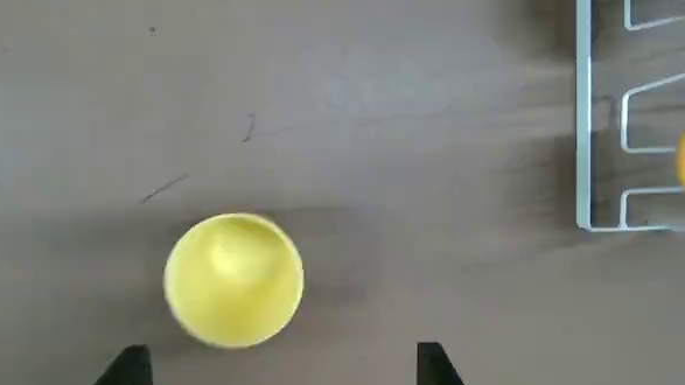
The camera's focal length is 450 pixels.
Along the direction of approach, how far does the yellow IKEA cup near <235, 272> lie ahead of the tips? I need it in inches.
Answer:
6.8 inches
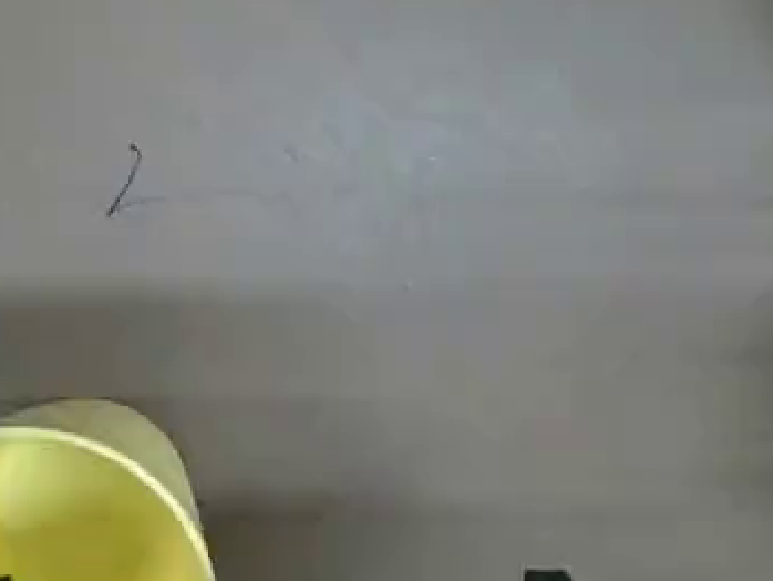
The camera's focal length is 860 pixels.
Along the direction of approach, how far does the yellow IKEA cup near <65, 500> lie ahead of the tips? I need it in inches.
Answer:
3.2 inches
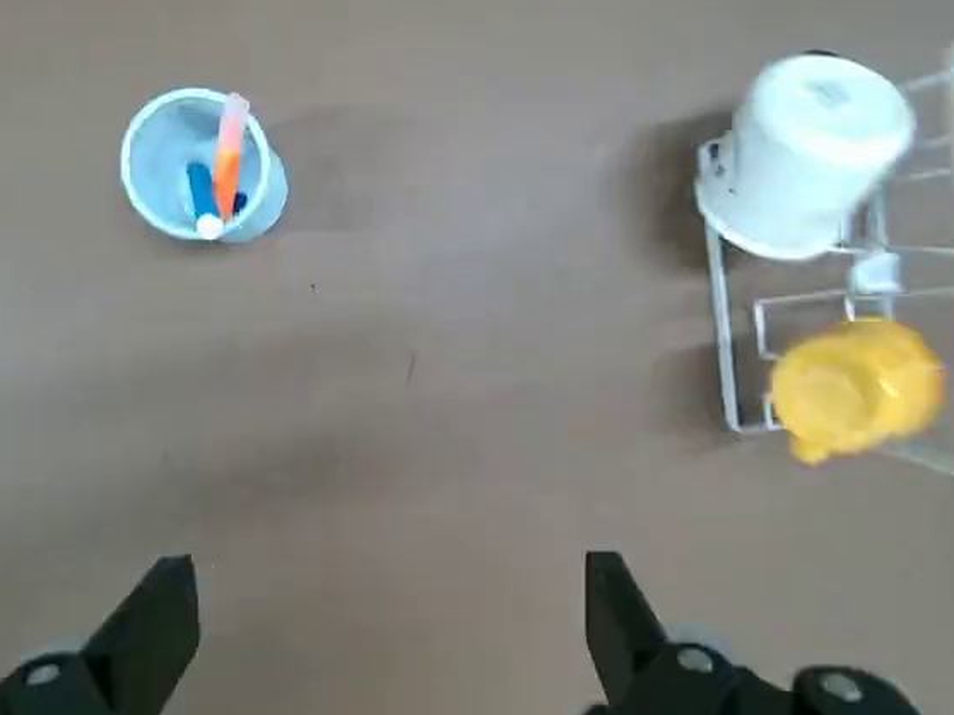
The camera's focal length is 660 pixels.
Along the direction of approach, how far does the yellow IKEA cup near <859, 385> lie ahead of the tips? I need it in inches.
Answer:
8.3 inches
